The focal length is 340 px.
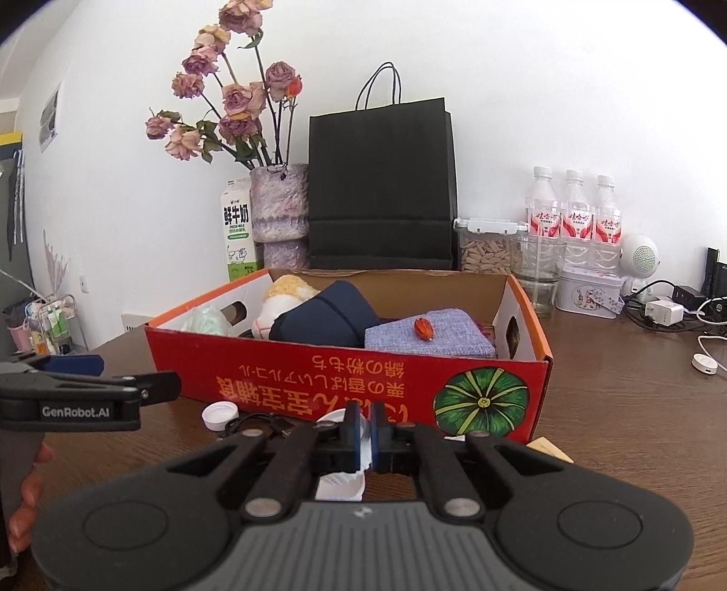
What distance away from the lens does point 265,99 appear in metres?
0.468

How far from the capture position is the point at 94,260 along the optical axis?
1.092 m

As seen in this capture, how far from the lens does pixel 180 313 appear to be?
307 mm

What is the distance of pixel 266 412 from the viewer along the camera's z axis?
0.252 metres

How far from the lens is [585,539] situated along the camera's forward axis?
1.53 inches

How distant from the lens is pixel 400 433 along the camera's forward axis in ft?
0.317

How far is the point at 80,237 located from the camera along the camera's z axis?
109.0 centimetres

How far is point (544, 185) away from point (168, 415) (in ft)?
2.034

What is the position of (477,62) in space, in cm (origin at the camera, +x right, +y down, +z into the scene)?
(21.2, -50.0, 46.1)

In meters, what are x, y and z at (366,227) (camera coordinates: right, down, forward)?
(0.004, -0.169, 0.550)

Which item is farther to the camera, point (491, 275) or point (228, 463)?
point (491, 275)

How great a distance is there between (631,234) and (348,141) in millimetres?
538

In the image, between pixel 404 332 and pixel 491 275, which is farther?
pixel 491 275

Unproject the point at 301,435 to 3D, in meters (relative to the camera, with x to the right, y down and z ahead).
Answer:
(-0.017, 0.030, 0.089)

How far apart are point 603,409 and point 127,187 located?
4.344ft

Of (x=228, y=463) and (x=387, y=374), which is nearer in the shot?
(x=228, y=463)

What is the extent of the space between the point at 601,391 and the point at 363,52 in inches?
28.00

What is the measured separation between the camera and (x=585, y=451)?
19.0cm

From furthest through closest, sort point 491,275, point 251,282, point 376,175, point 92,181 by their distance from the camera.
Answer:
1. point 92,181
2. point 376,175
3. point 251,282
4. point 491,275

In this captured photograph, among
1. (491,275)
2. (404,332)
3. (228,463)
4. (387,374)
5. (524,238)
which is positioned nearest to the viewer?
(228,463)

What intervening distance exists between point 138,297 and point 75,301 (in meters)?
0.721

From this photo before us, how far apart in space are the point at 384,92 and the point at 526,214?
0.355 meters

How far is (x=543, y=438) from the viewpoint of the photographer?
19.5 cm
